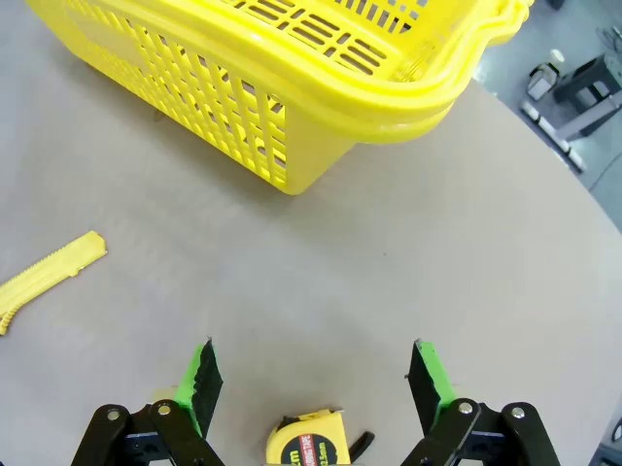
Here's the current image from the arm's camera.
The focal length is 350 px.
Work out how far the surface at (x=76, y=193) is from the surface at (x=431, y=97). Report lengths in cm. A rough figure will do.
Roughly 28 cm

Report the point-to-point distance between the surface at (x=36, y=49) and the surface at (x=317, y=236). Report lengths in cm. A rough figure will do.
Roughly 37 cm

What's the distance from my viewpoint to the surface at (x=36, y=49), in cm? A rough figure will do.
Roughly 26 cm

